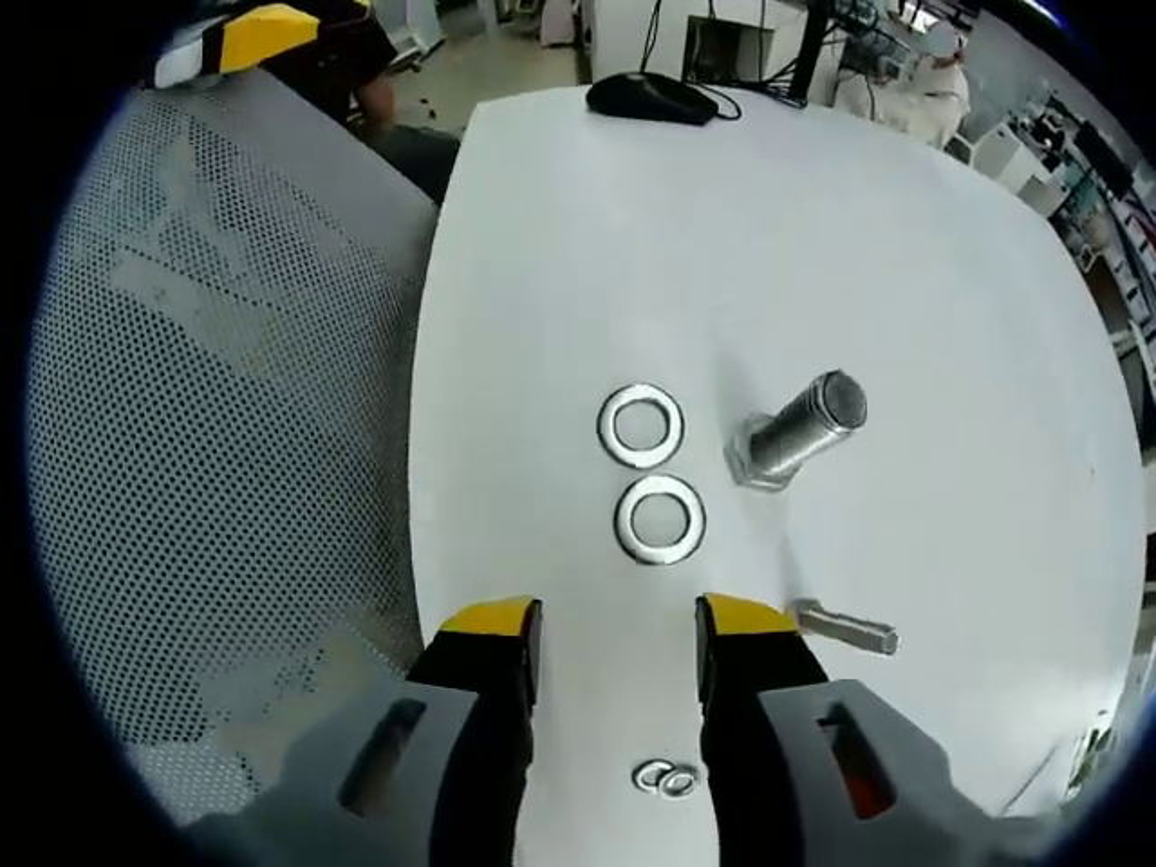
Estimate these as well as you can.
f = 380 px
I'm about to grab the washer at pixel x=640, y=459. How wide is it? Looks like 0.036 metres.
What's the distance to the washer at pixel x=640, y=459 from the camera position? About 0.154 metres.
